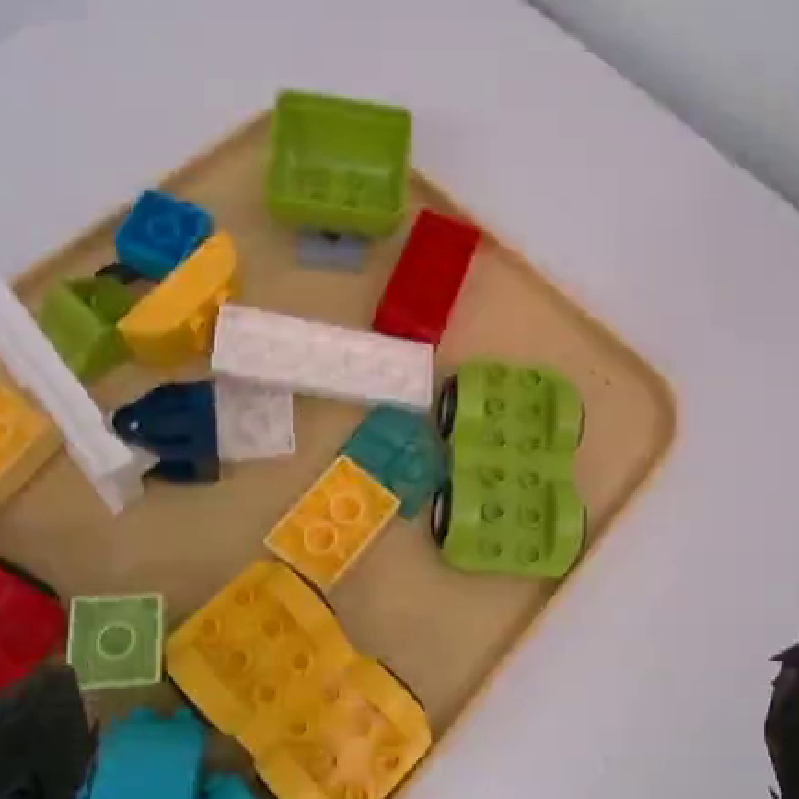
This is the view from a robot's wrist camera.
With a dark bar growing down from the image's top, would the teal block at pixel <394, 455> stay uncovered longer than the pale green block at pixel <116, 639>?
no
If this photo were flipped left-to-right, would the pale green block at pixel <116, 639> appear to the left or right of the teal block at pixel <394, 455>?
right
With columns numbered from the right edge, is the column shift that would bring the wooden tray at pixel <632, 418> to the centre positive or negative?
positive
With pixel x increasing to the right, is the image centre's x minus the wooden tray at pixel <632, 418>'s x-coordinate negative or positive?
negative
